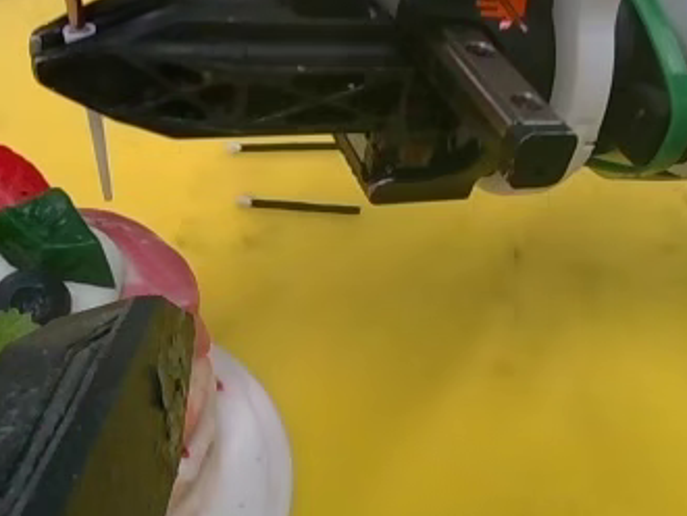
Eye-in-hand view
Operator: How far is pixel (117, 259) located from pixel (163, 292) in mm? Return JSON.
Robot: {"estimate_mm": 12}
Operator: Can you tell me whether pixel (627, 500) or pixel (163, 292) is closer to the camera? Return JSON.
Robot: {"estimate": "pixel (163, 292)"}
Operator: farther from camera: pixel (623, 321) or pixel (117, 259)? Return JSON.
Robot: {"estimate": "pixel (623, 321)"}
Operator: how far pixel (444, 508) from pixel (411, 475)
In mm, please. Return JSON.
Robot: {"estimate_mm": 14}
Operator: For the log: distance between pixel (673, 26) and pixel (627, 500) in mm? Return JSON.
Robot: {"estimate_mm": 127}
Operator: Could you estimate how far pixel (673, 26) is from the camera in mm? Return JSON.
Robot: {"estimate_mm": 197}
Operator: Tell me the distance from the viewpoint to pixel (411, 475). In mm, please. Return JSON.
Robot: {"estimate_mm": 229}
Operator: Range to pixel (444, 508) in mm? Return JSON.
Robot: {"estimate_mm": 221}
